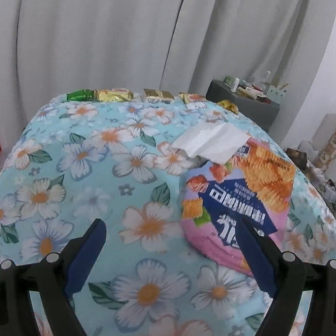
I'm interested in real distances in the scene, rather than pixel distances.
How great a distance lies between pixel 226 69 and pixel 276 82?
448 millimetres

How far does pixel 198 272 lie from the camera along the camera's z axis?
0.15m

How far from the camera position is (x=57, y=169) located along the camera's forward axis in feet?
0.67

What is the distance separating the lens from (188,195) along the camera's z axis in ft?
0.68

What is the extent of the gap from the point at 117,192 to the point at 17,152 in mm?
179

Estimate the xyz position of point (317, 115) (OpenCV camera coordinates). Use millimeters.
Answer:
(1465, -531, 1309)

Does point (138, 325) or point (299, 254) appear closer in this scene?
point (138, 325)

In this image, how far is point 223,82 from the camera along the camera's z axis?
4.116 feet

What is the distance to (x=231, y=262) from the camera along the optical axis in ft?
0.53

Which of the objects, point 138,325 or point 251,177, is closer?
point 138,325

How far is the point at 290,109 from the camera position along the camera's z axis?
1265 millimetres

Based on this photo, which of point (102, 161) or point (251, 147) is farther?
point (251, 147)

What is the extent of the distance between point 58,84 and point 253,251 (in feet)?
3.76

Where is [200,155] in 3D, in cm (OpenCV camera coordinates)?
(4.6, -1.8, 25.5)

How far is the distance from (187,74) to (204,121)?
831 millimetres

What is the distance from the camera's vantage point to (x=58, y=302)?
43mm

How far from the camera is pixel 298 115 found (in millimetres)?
1237
